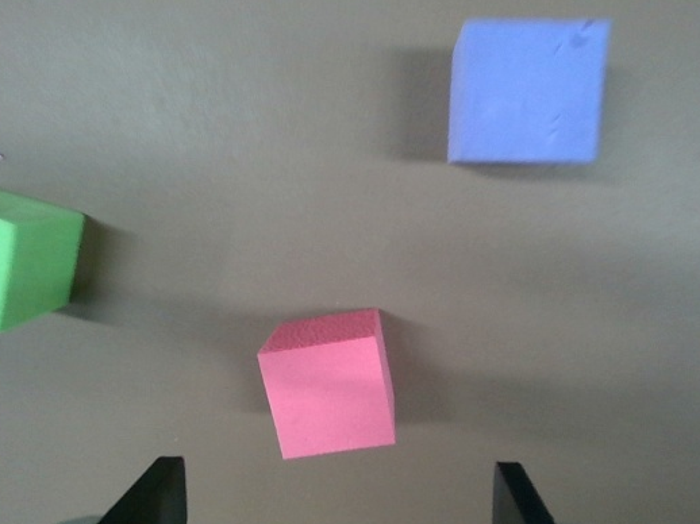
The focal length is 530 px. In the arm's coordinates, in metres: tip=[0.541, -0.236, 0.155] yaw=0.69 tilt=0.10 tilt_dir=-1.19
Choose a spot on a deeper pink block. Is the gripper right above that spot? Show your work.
Deeper pink block: at (325, 372)
Going straight down, the gripper lands at: (358, 375)
Error right in the image ≈ -0.018 m
Error up in the image ≈ 0.002 m
Image right, in the arm's axes = (cos(yaw), sin(yaw)) = (cos(0.69), sin(0.69)) = (0.771, 0.637)
Image up, in the arm's axes = (-sin(yaw), cos(yaw)) = (-0.637, 0.771)
Move = error right × image right + error up × image up = -0.018 × (0.771, 0.637) + 0.002 × (-0.637, 0.771) = (-0.015, -0.010) m
Target = tip + move = (0.541, -0.236) + (-0.015, -0.010) = (0.526, -0.246) m
Length of the move = √((-0.015)² + (-0.010)²) = 0.018 m
Lined up (within 0.02 m)? 0.018 < 0.02, so yes
